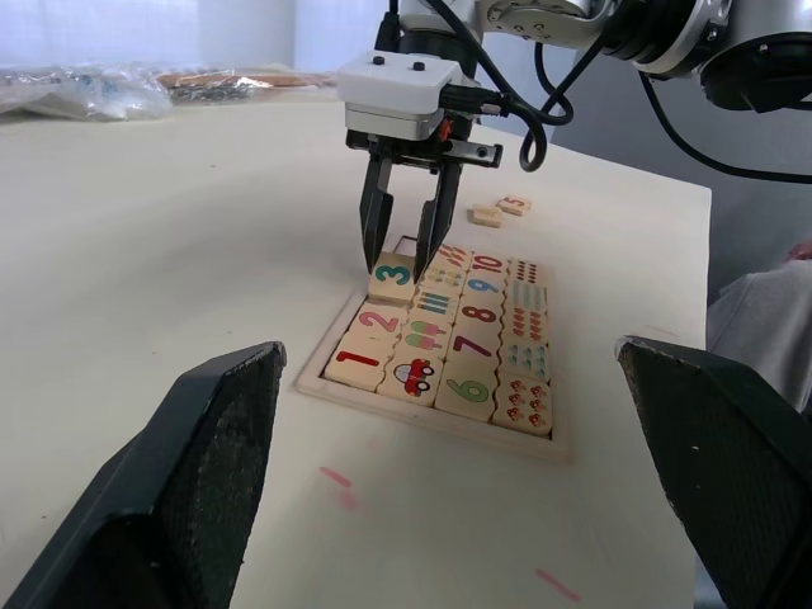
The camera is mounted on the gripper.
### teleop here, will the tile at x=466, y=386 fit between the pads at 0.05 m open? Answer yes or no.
yes

